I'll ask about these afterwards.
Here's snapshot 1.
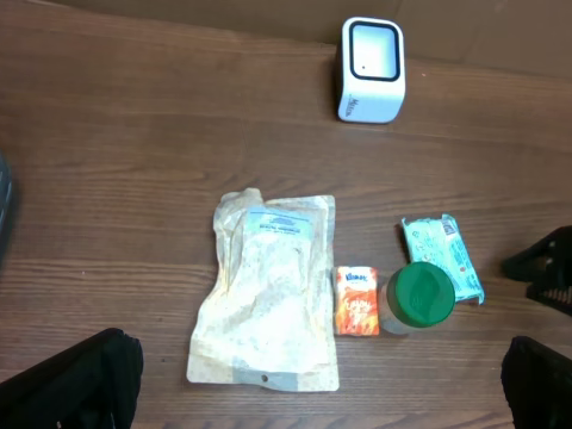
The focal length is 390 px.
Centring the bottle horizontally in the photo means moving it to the left.
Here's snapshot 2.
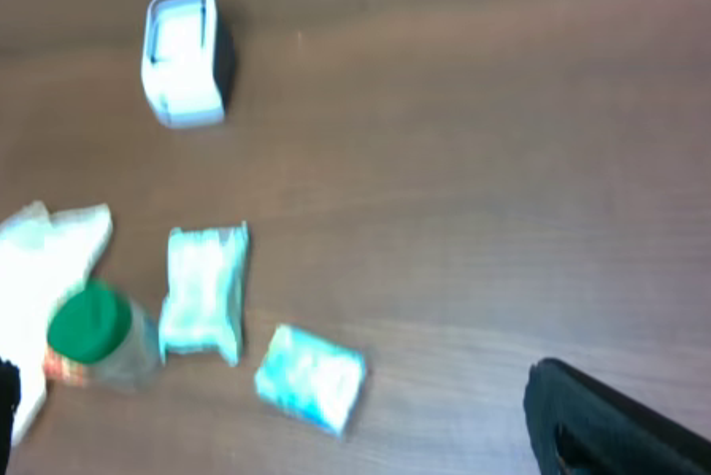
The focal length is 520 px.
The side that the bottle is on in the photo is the left.
